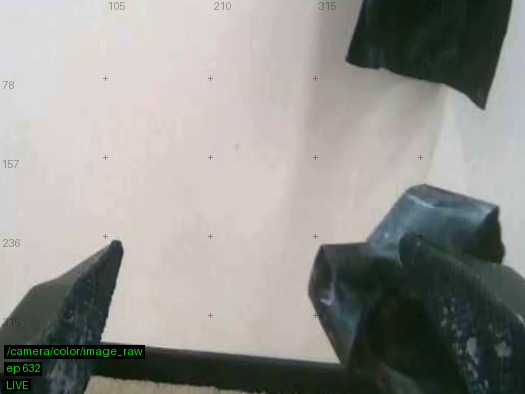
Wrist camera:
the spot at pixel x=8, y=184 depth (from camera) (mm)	486
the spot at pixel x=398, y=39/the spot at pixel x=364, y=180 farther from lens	spot at pixel x=364, y=180
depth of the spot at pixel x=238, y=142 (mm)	511
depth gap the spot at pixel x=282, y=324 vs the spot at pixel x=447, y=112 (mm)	121
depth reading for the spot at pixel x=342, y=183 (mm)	544
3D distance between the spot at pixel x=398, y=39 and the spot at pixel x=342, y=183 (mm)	204
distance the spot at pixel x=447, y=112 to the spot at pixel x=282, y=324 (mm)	348
